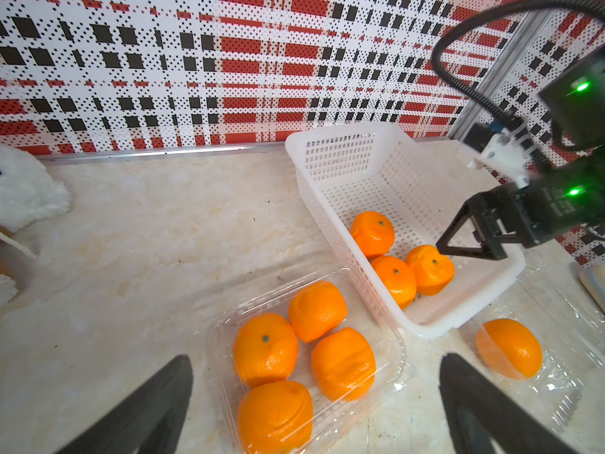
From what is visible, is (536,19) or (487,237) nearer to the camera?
(487,237)

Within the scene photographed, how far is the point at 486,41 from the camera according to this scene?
1.946 ft

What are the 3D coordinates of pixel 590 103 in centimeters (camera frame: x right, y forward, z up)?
(20.9, 17.2, 8.4)

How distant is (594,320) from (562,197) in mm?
433

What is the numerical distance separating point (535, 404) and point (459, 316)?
21.9cm

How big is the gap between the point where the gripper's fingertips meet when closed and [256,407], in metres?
0.183

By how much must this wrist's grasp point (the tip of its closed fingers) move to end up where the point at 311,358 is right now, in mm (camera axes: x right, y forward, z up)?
(7, 206, -95)

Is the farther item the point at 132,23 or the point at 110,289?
the point at 132,23

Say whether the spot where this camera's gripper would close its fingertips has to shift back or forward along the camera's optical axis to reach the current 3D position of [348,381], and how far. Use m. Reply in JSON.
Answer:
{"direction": "forward", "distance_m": 0.180}

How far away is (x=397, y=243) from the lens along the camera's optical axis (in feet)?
1.552

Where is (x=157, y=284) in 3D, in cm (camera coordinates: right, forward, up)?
(-19.2, 35.1, -7.1)

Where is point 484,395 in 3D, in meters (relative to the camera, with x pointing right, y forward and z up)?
(0.052, 0.071, -0.045)

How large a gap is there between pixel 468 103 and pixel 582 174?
2.087ft

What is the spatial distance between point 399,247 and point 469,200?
0.685ft

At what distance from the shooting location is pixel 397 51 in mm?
552

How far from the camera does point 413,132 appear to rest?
0.747 m

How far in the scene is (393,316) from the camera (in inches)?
10.77

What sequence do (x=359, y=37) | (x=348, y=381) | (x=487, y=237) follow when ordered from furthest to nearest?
(x=359, y=37) > (x=348, y=381) > (x=487, y=237)

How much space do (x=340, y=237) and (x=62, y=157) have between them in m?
0.497

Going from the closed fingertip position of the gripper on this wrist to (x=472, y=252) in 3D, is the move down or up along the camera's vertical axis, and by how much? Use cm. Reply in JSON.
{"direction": "up", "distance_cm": 2.2}

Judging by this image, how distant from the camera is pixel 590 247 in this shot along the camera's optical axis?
55.8 centimetres

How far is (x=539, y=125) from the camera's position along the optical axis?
608 millimetres

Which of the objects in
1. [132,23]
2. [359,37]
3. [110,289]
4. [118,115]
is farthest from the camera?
[359,37]

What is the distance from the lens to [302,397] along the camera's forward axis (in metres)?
0.251

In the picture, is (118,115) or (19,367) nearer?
(19,367)

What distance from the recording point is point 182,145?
1.785ft

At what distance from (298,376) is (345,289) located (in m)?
0.136
